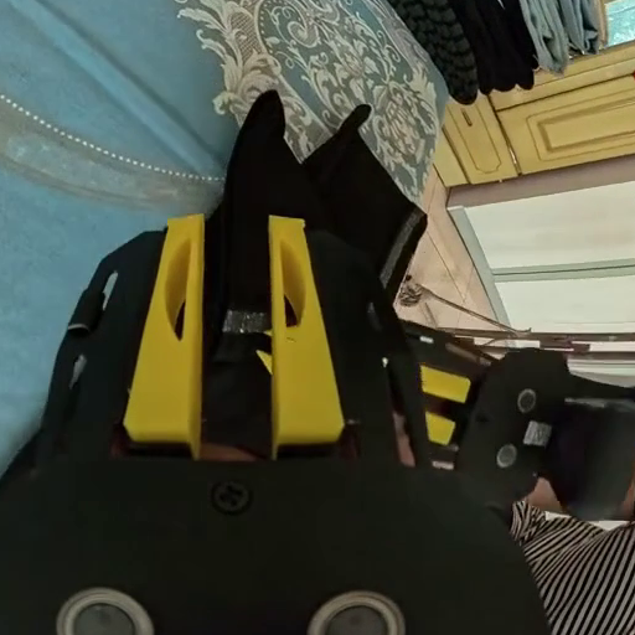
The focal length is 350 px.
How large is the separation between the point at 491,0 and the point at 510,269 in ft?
6.231

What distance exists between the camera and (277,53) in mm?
263

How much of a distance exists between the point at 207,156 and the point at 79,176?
97 mm

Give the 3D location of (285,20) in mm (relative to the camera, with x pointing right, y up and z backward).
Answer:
(-16, 297, -267)

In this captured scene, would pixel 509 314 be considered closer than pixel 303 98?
No

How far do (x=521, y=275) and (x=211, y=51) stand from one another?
2.279 metres

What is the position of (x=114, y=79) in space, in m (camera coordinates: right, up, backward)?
(-0.133, 0.158, -0.168)

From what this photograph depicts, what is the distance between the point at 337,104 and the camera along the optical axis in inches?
12.71

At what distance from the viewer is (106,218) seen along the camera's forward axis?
0.600ft

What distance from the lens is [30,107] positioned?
0.437 ft

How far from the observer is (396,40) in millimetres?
401

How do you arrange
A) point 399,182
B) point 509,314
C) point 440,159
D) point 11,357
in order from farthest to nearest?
1. point 509,314
2. point 440,159
3. point 399,182
4. point 11,357

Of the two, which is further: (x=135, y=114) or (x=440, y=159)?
(x=440, y=159)

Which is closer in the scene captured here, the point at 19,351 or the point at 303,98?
the point at 19,351

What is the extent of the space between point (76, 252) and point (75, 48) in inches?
5.64

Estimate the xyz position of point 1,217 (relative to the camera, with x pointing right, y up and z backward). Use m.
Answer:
(-0.178, 0.048, -0.136)

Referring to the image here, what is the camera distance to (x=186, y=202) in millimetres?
221

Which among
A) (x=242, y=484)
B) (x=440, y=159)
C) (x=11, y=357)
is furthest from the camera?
(x=440, y=159)

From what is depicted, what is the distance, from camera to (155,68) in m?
0.187

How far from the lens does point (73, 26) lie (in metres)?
0.137

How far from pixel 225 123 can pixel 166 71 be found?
62 mm

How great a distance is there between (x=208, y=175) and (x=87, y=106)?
4.01 inches

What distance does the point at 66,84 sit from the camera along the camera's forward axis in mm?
146
